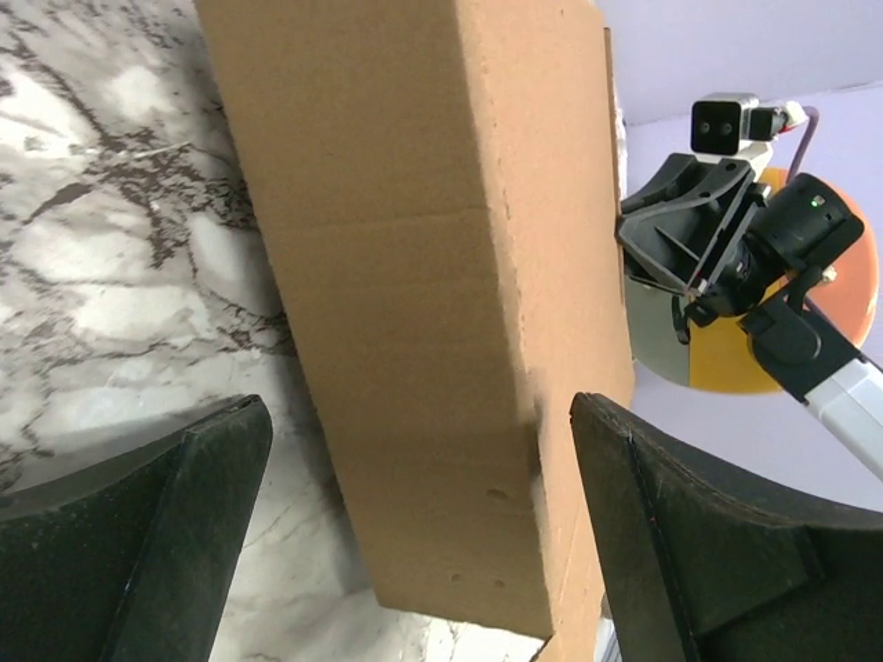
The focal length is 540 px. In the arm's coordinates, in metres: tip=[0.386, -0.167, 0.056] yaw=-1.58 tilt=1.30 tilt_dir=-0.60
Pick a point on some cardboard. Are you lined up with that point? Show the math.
Cardboard: at (424, 144)
Where the gripper would land, going straight down: (420, 405)
Gap right in the picture ≈ -0.038 m
Gap up in the picture ≈ 0.056 m
Picture right, in the arm's axes = (cos(yaw), sin(yaw)) = (cos(-1.58), sin(-1.58)) = (-0.009, -1.000)
Picture up, in the arm's axes = (-sin(yaw), cos(yaw)) = (1.000, -0.009)
Move = gap right × picture right + gap up × picture up = -0.038 × (-0.009, -1.000) + 0.056 × (1.000, -0.009) = (0.056, 0.037) m
New position = tip + move = (0.386, -0.167) + (0.056, 0.037) = (0.442, -0.130) m
Distance to move = √(0.056² + 0.037²) = 0.067 m
Lined up (within 0.02 m)? 0.067 ≥ 0.02, so no
